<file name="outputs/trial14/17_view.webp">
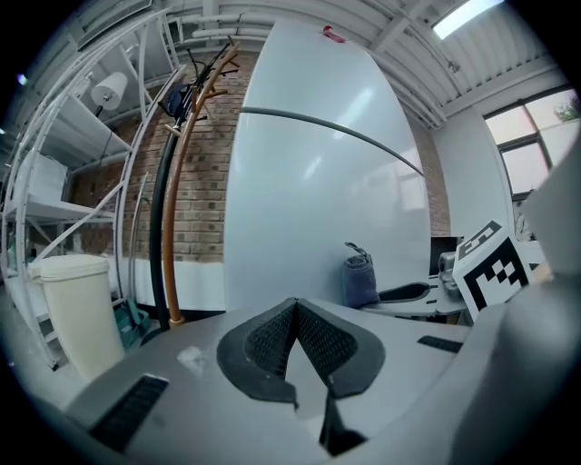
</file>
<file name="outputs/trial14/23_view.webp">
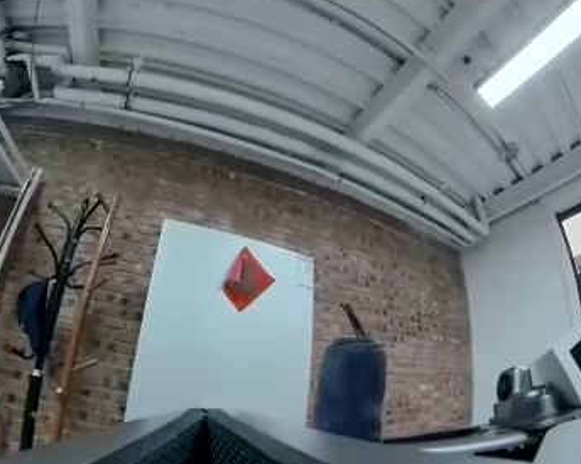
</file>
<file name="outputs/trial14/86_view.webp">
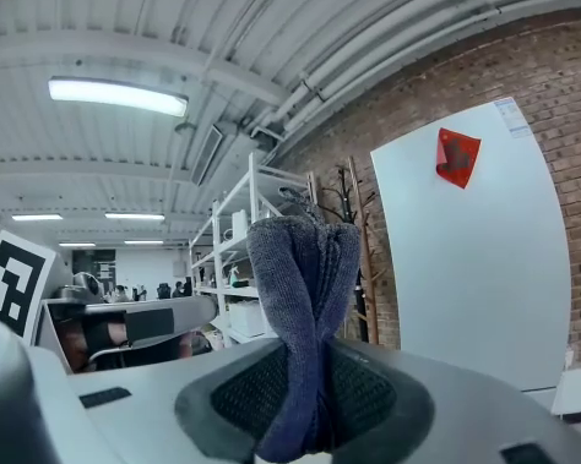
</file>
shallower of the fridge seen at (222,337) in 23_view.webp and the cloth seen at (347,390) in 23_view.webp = cloth
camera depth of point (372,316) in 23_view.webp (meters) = 1.84
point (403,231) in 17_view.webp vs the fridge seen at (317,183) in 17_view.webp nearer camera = fridge seen at (317,183) in 17_view.webp
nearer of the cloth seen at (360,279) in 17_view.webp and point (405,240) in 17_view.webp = cloth seen at (360,279) in 17_view.webp
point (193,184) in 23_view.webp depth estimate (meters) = 1.53
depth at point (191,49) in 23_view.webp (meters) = 1.45
